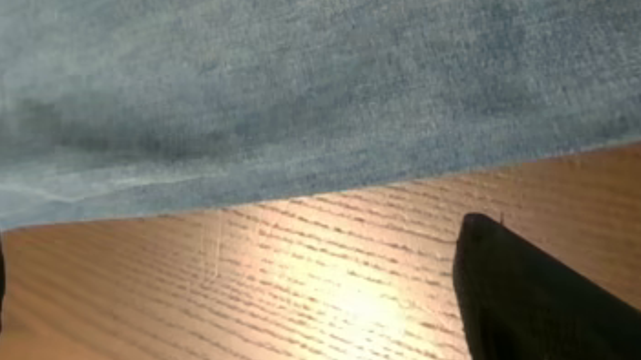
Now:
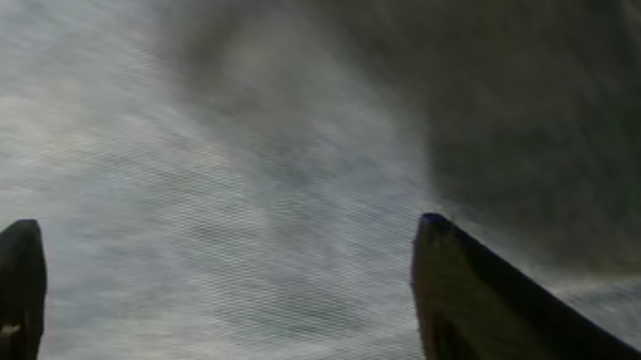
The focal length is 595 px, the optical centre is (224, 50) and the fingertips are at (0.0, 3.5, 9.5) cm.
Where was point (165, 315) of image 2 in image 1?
[401, 98]
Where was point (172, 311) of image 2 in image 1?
[406, 95]
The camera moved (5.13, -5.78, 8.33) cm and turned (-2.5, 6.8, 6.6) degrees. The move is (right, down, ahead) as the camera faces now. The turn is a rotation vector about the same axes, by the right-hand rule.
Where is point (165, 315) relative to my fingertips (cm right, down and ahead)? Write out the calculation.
Match in image 1: (401, 98)
Lens distortion: small
With the camera's turn undone = (401, 98) rotated by (2.5, -6.8, -6.6) degrees = (329, 55)
Disparity in y = 55 - 315 = -260 px
Pixels from centre = 55 - 50 = 5 px
Depth = (focal length × move down - pixels from centre × move ahead) / disparity = (595 × (-5.78) - 5 × 8.33) / (-260) = (-3439.1 - 41.65) / (-260) = -3480.75 / (-260) = 13.4 cm
Right of the camera = (x - centre x) × depth / focal length = (165 - 224) × 13.4 / 595 = -1.3 cm
Down from the camera = (y - centre y) × depth / focal length = (315 - 50) × 13.4 / 595 = 6.0 cm
From the fingertips = (right, down, depth) - fingertips = (-1.3, 6.0, 13.4) - (0.0, 3.5, 9.5) = (-1.3, 2.5, 3.9) cm
Between the fingers? no
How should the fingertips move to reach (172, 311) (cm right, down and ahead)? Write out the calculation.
Match in image 1: (406, 95)
Lens distortion: small
With the camera's turn undone = (406, 95) rotated by (2.5, -6.8, -6.6) degrees = (333, 52)
Disparity in y = 52 - 311 = -259 px
Pixels from centre = 52 - 50 = 2 px
Depth = (focal length × move down - pixels from centre × move ahead) / disparity = (595 × (-5.78) - 2 × 8.33) / (-259) = (-3439.1 - 16.66) / (-259) = -3455.76 / (-259) = 13.3 cm
Right of the camera = (x - centre x) × depth / focal length = (172 - 224) × 13.3 / 595 = -1.2 cm
Down from the camera = (y - centre y) × depth / focal length = (311 - 50) × 13.3 / 595 = 5.8 cm
From the fingertips = (right, down, depth) - fingertips = (-1.2, 5.8, 13.3) - (0.0, 3.5, 9.5) = (-1.2, 2.3, 3.8) cm
Between the fingers? no
